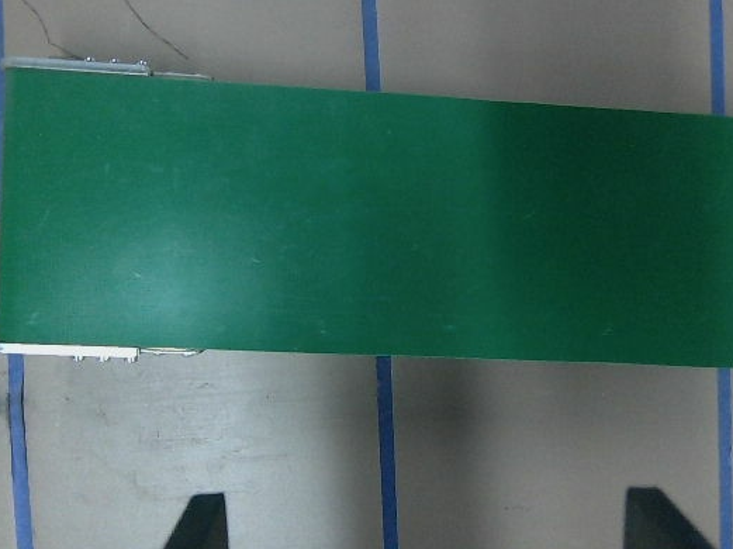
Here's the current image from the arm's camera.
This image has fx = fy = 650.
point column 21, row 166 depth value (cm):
35.6
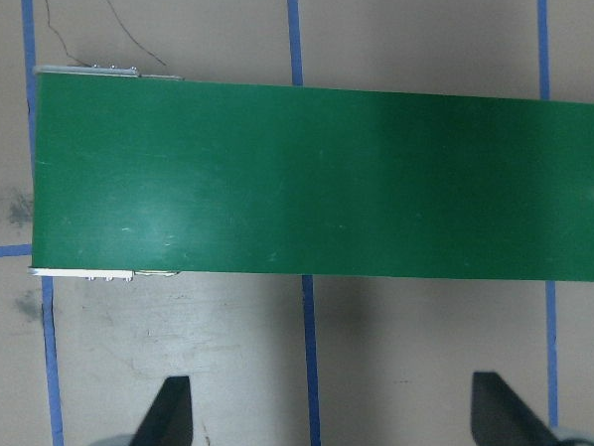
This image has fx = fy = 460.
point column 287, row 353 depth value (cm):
44.2
